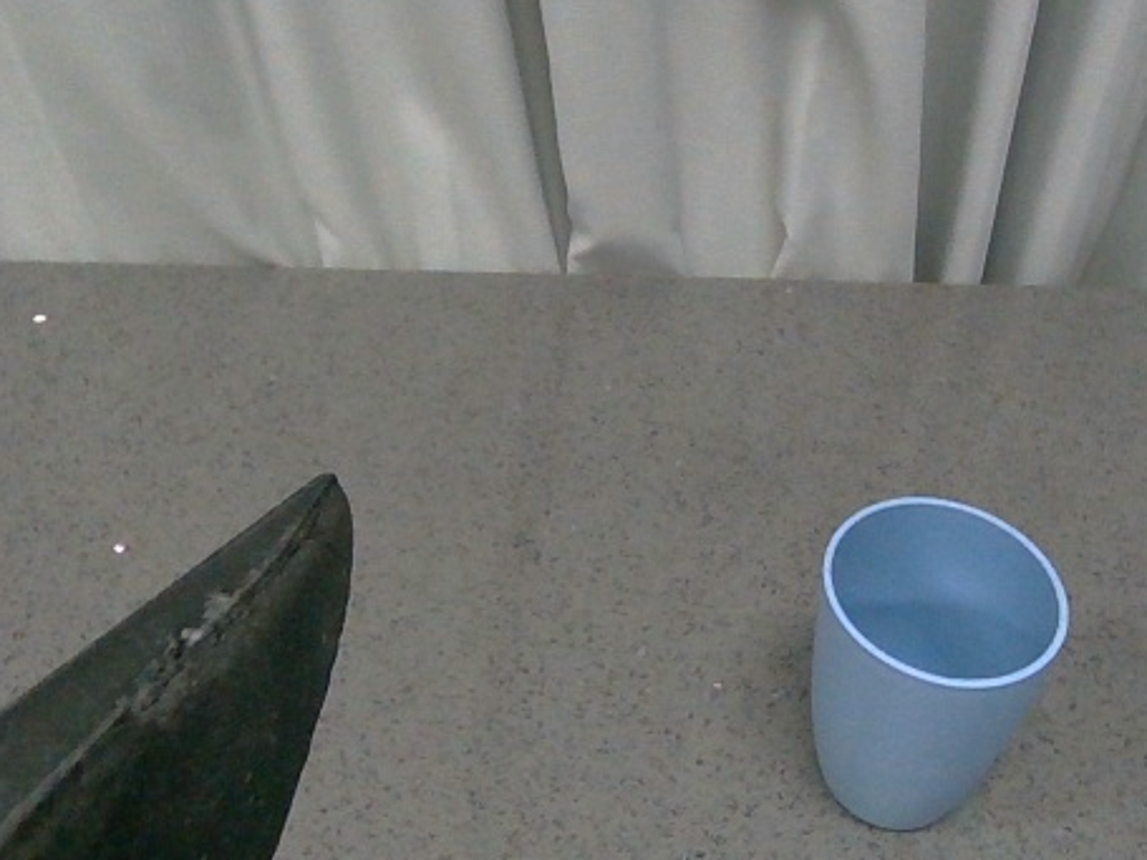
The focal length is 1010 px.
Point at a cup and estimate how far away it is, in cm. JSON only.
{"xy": [944, 616], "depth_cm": 37.6}
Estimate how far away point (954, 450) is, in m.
0.546
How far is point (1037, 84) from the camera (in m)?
0.622
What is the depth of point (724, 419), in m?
0.558
